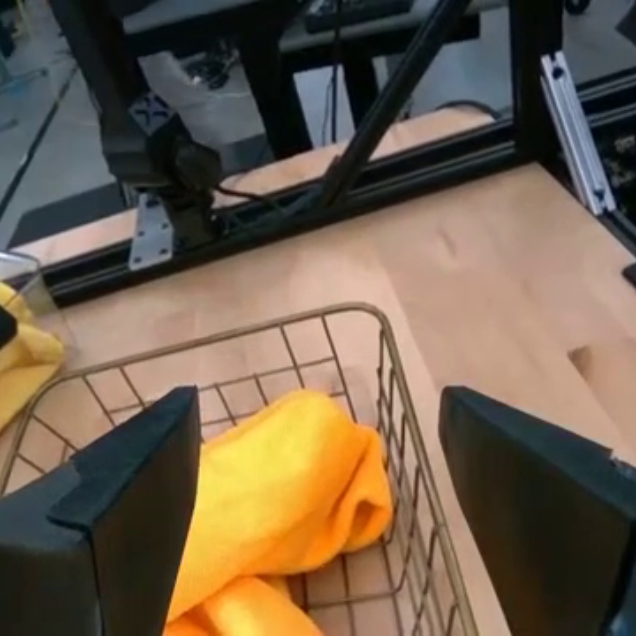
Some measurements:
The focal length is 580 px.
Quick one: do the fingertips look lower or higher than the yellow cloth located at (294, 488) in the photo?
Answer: higher
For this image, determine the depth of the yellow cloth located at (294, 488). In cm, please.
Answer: roughly 31 cm
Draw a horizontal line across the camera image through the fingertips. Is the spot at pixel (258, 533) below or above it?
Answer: below
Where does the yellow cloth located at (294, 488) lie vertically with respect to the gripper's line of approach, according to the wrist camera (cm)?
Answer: down by 13 cm
